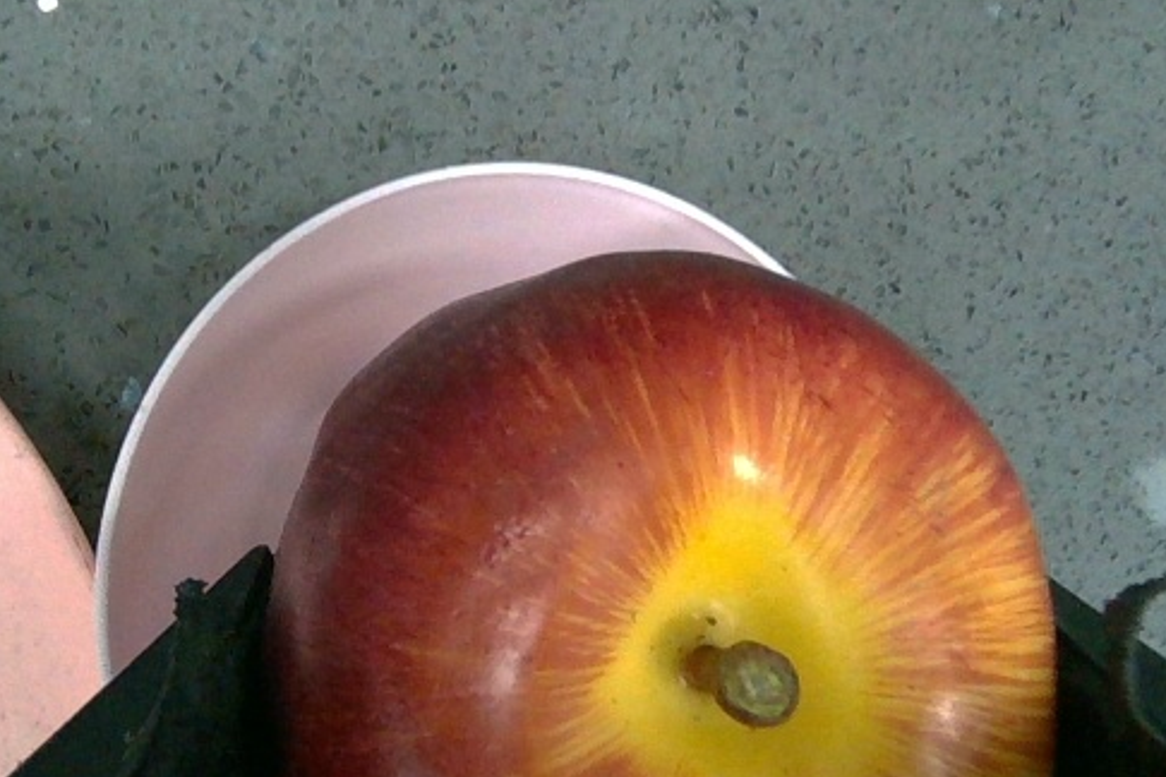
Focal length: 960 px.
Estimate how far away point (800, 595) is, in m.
0.07
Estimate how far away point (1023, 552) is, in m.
0.08
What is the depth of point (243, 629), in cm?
8.4
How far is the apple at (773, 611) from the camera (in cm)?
8.0
